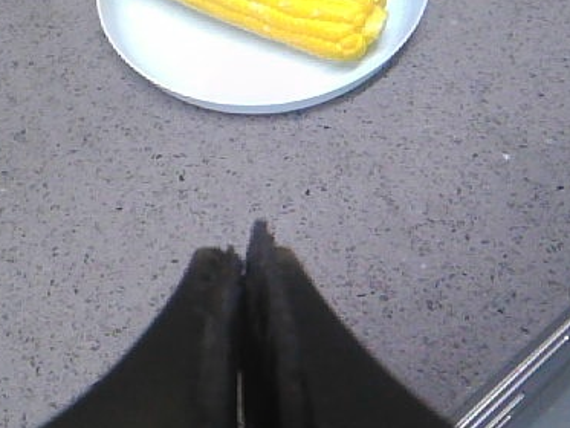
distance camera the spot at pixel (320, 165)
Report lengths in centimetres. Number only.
36.4
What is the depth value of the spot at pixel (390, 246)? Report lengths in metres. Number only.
0.342
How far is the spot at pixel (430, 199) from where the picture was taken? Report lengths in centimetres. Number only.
35.3
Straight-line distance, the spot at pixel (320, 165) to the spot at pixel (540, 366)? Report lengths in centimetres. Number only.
12.8
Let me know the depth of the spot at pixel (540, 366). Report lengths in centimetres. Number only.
31.6
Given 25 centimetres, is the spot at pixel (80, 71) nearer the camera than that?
no
